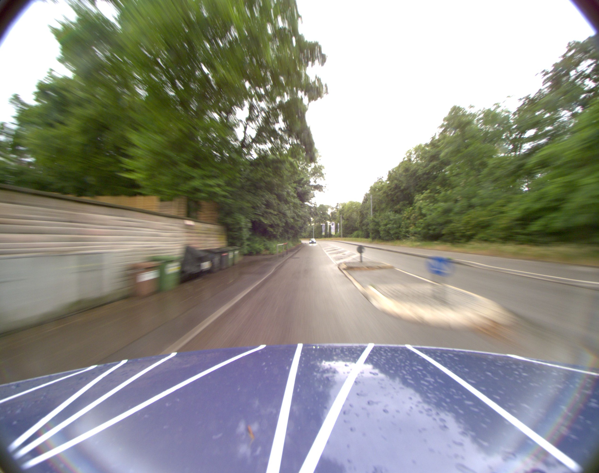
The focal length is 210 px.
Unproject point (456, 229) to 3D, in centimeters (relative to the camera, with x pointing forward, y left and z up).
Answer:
(1646, -1218, 74)

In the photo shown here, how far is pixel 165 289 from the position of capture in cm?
610

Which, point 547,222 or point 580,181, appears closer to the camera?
point 580,181

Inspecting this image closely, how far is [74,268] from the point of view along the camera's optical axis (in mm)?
4312

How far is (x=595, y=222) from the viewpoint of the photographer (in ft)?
23.3

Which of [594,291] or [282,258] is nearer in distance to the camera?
[594,291]

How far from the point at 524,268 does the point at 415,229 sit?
47.0ft

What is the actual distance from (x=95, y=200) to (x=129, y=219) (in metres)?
17.6

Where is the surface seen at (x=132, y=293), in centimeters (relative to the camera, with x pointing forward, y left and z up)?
(542, 433, -141)

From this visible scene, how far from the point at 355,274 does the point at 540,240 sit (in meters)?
11.7

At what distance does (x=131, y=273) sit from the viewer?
5.32 metres

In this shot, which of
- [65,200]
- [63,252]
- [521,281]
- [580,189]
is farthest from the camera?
[65,200]

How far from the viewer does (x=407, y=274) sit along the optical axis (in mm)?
9142

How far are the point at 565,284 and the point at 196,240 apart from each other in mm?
12946

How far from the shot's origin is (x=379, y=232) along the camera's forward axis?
36.3 m

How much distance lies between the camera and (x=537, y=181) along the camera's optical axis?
12317 millimetres

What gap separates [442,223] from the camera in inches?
712

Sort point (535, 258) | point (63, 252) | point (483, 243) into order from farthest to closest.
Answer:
point (483, 243) > point (535, 258) > point (63, 252)

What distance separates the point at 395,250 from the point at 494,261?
10875 mm

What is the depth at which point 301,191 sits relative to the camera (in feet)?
107

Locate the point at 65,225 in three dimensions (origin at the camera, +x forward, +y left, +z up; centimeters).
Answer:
(419, 468, 26)

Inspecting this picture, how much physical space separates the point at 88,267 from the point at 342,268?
30.0 ft

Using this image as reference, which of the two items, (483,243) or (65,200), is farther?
(65,200)
